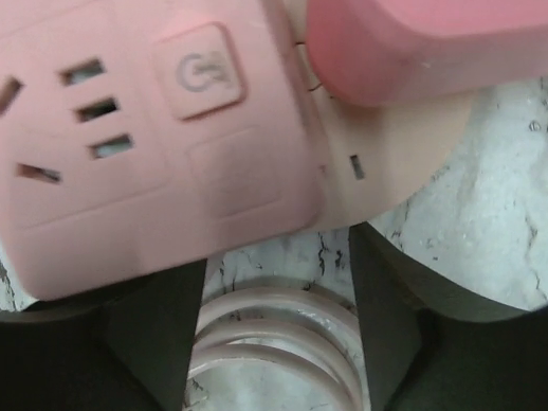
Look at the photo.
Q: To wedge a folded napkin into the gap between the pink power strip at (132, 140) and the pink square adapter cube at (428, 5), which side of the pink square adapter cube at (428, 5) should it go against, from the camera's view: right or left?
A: left
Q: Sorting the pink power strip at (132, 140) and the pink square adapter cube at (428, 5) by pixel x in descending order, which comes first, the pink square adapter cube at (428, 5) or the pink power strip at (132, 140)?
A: the pink square adapter cube
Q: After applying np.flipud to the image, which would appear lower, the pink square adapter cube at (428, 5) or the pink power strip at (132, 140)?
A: the pink square adapter cube
